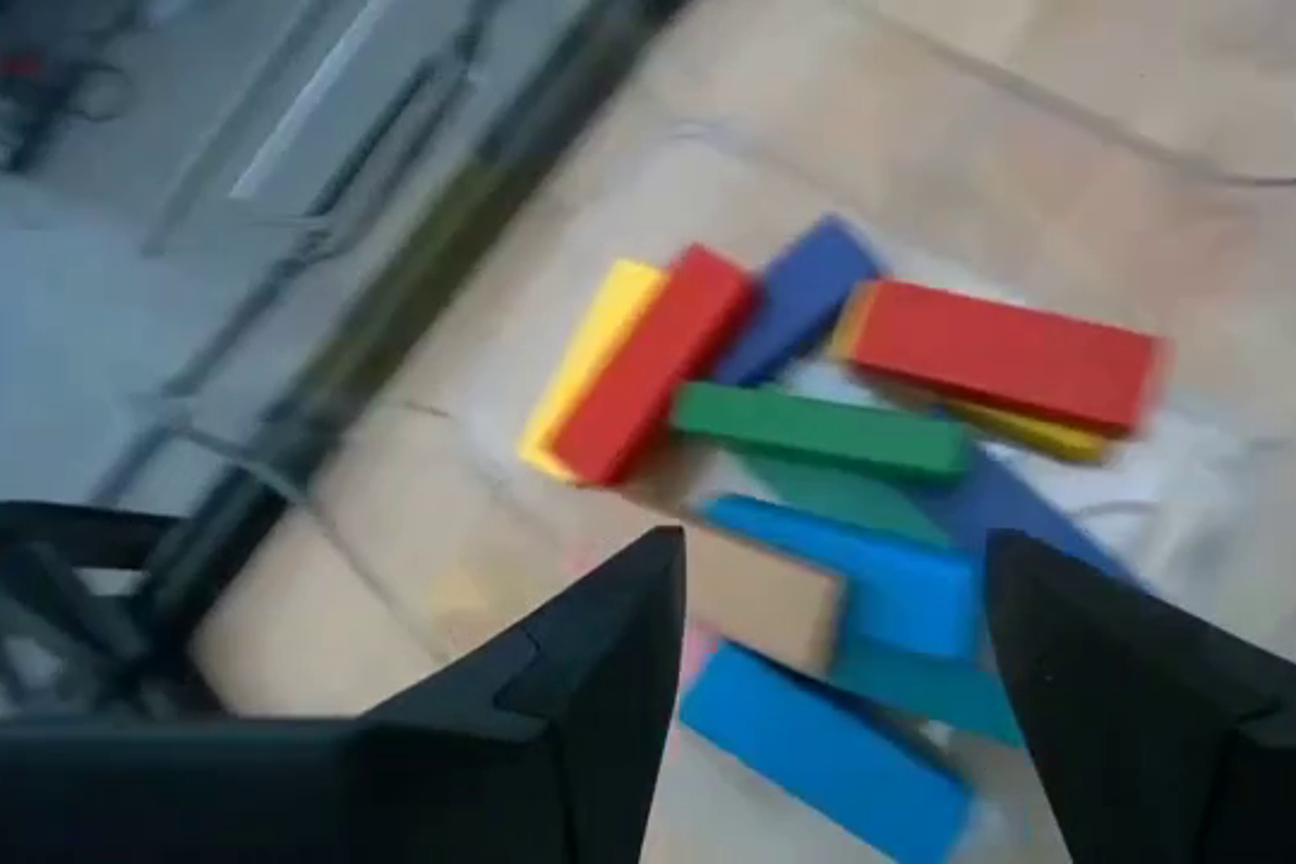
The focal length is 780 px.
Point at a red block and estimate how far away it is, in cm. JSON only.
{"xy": [668, 351], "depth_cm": 21.9}
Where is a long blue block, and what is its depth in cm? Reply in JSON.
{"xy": [800, 740], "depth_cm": 18.9}
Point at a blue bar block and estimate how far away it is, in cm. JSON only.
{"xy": [913, 584], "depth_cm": 18.6}
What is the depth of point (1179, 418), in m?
0.209
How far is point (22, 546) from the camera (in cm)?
28.2
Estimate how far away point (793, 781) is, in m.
0.190
